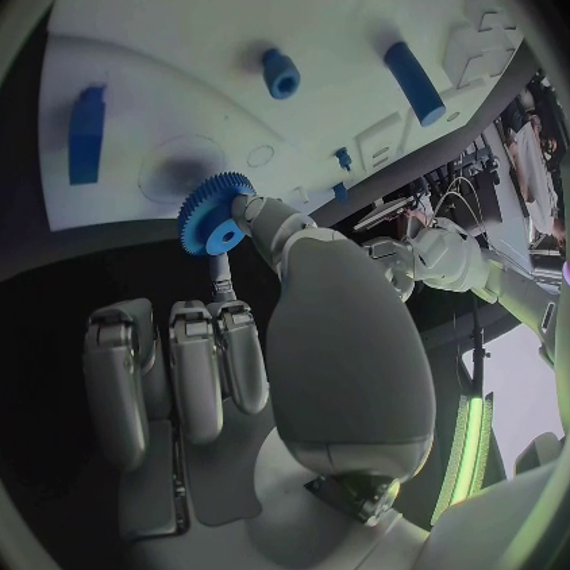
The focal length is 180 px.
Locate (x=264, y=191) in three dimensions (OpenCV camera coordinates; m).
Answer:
(-0.023, -0.086, 0.196)

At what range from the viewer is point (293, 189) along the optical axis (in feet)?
0.75

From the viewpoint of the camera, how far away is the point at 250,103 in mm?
82

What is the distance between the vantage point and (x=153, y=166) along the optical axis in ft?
0.28

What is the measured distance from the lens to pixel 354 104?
112 mm

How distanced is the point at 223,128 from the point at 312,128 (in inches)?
2.95

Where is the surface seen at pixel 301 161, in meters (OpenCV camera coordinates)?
(0.019, -0.102, 0.172)

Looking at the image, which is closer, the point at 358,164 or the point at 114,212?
the point at 114,212

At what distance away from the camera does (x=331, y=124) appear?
0.426 feet

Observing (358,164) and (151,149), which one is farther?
(358,164)

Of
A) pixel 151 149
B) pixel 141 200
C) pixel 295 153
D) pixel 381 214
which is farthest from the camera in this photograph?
pixel 381 214

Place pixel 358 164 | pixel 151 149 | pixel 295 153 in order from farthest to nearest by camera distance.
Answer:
pixel 358 164
pixel 295 153
pixel 151 149

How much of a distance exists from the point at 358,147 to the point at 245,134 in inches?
5.75

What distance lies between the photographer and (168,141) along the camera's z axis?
0.249ft

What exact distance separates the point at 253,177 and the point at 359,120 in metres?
0.11

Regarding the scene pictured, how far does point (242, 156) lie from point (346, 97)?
0.285 ft

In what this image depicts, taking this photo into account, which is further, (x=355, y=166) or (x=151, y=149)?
(x=355, y=166)

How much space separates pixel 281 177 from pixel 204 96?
0.13m

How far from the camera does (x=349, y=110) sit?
11.8 cm

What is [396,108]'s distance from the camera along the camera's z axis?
129 mm

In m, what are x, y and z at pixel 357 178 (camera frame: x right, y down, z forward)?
(0.131, -0.150, 0.292)

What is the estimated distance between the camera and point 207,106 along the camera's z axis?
2.79 inches

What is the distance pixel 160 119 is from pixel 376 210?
64.63 inches
